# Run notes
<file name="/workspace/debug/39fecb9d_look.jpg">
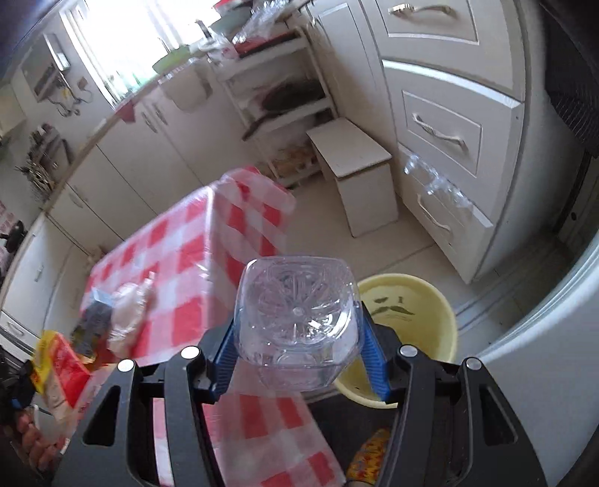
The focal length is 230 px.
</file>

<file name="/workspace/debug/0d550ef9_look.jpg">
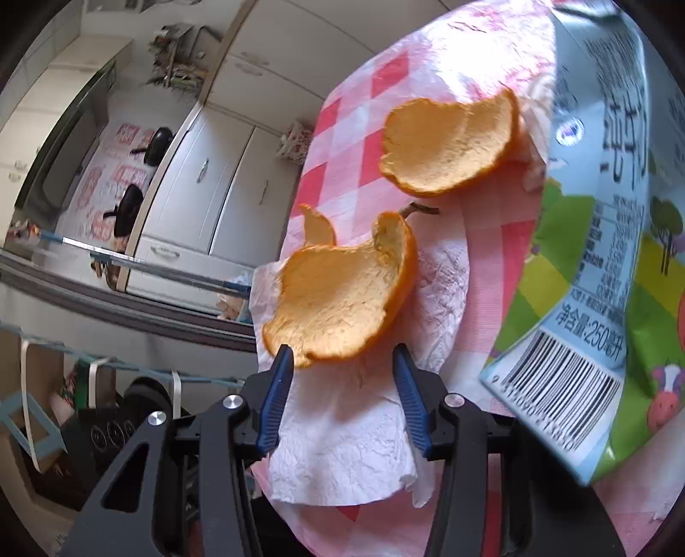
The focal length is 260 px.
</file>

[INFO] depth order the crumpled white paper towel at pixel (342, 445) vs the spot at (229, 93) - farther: the spot at (229, 93)
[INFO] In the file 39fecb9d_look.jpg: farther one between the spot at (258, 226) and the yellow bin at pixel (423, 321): the spot at (258, 226)
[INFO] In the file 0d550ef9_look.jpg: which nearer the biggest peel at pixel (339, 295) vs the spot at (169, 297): the biggest peel at pixel (339, 295)
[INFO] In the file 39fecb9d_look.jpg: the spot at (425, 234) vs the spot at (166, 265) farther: the spot at (425, 234)
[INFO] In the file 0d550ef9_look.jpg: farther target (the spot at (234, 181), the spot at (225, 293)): the spot at (234, 181)
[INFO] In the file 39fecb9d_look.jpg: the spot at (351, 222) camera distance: 70.1 centimetres
